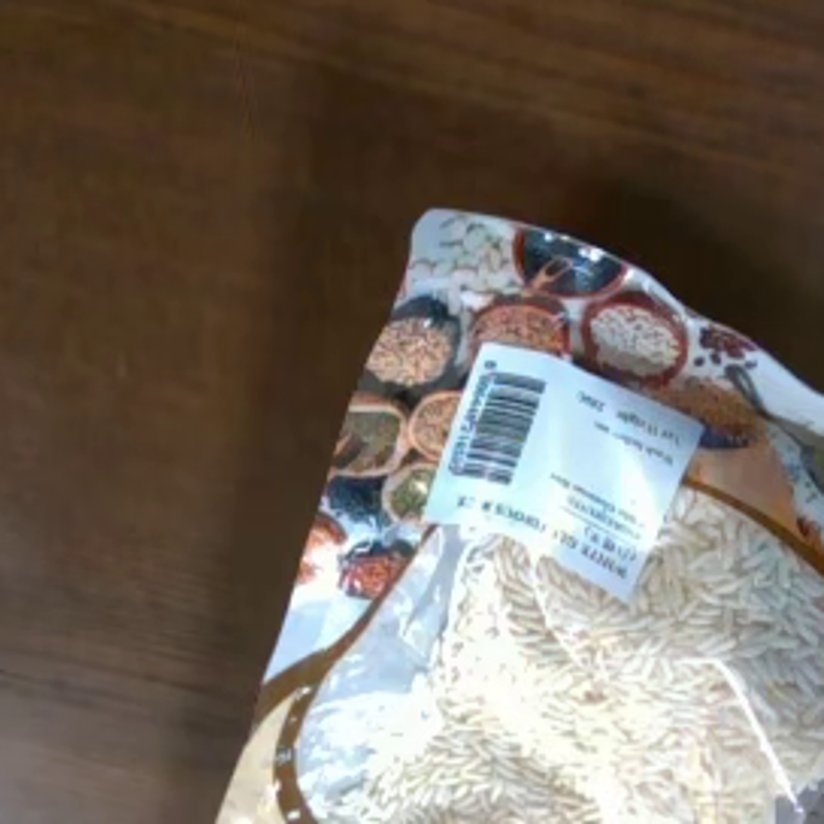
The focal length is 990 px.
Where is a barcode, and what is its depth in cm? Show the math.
Pixel: (492, 440)
Edges: (478, 478), (513, 375)
Apparent size = √((513 − 478)² + (478 − 375)²) = 109 px
Real size ≈ 2.2 cm
Distance = focal length × real size / apparent size = 990 × 2.2 / 109 = 20.0 cm
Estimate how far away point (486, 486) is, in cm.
20.5
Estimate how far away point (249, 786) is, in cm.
22.7
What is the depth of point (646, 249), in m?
0.20
